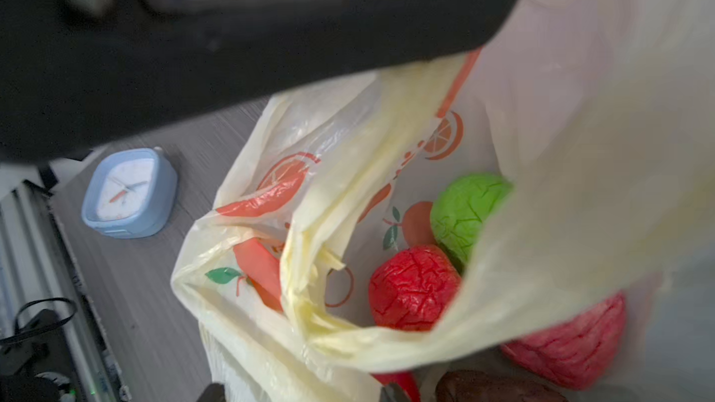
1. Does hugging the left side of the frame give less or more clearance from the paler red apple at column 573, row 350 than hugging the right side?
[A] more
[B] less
A
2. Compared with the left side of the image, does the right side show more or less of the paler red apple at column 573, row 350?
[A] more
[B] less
A
